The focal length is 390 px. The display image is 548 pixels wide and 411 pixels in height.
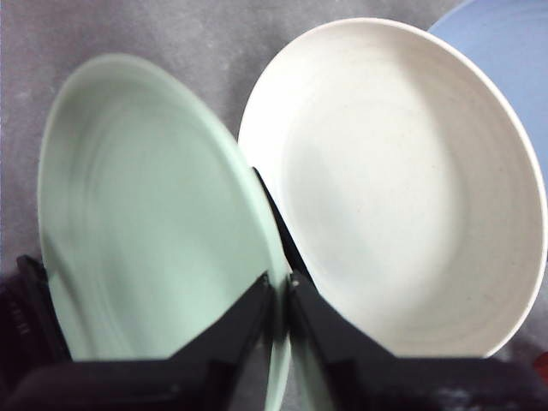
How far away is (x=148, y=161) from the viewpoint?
0.18 metres

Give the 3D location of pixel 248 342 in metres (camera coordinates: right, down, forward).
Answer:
(-0.007, 0.030, 0.085)

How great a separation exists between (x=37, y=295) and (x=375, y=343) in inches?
9.59

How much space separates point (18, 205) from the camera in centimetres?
28.3

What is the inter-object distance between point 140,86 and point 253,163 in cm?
12.2

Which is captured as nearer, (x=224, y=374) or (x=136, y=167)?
(x=224, y=374)

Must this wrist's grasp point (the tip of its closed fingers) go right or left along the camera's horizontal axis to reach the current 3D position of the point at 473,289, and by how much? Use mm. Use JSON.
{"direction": "right", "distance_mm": 97}

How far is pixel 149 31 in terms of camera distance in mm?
345

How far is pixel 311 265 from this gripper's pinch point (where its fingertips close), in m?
0.16

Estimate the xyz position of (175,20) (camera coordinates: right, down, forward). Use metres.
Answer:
(-0.095, -0.168, 0.354)

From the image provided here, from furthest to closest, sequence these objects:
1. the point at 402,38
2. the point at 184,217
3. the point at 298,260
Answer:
the point at 298,260 → the point at 402,38 → the point at 184,217

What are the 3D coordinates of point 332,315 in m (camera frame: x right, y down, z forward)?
(0.013, 0.028, 0.098)

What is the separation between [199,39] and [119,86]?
8.09 inches

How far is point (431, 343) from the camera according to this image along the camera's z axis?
0.22 metres

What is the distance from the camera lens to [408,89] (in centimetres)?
21.0

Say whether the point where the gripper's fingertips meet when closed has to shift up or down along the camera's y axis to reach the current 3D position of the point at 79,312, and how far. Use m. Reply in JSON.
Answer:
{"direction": "down", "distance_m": 0.034}

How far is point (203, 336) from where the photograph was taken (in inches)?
3.47

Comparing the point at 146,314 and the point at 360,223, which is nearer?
the point at 146,314

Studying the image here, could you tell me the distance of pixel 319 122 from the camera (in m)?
0.26

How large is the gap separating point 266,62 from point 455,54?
0.22 m

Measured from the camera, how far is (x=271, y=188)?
0.939ft

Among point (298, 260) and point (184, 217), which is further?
point (298, 260)

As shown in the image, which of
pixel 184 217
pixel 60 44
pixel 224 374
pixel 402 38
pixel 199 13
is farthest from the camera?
pixel 199 13

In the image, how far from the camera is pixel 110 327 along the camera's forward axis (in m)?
0.22

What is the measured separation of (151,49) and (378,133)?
22.4 centimetres

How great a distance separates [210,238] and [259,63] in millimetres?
246

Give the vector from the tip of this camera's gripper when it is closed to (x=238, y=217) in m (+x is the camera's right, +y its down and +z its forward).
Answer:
(-0.017, -0.025, 0.028)
